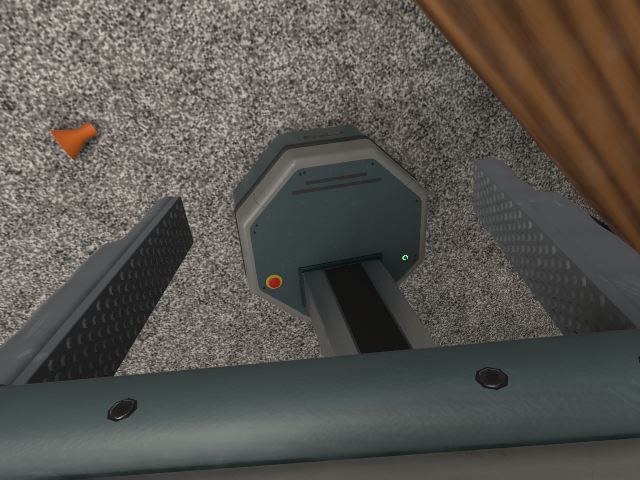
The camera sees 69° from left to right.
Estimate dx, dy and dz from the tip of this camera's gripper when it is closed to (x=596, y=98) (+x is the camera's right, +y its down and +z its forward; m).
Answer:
(0.401, -0.190, 0.468)

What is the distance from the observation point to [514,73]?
62.6 centimetres

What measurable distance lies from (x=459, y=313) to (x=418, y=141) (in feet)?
2.66

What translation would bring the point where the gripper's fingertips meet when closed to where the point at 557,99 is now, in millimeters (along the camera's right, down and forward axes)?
(337, -185, 454)

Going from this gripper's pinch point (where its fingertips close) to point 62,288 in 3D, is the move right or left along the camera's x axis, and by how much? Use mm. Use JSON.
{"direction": "left", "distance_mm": 81}

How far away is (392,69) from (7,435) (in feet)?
4.72

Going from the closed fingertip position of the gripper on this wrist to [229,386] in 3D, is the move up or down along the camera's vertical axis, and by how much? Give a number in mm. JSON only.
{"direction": "down", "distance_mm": 41}

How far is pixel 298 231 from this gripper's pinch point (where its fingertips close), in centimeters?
106.9

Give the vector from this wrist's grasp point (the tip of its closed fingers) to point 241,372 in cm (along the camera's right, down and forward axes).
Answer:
(-1.7, 3.9, -12.9)

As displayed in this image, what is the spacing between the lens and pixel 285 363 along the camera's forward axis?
0.08m

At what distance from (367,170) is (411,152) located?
35.9 cm

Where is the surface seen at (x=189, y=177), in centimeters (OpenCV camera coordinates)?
(-39.5, -18.9, 139.7)

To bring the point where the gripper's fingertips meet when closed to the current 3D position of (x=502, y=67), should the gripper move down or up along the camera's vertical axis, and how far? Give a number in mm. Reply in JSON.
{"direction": "up", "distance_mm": 215}

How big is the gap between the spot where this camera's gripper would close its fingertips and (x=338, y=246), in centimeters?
112.3

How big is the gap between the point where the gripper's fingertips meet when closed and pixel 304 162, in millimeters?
995

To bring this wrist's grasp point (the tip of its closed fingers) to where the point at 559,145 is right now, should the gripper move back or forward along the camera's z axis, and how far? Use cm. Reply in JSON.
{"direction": "forward", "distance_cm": 49.3}

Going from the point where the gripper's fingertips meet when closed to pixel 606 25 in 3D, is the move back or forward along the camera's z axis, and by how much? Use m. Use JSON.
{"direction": "forward", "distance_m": 0.416}

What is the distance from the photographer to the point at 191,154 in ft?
4.48

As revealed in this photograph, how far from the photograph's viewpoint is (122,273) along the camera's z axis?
0.485 ft

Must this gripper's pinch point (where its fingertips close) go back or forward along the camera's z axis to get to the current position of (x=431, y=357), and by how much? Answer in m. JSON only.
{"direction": "back", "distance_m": 0.132}
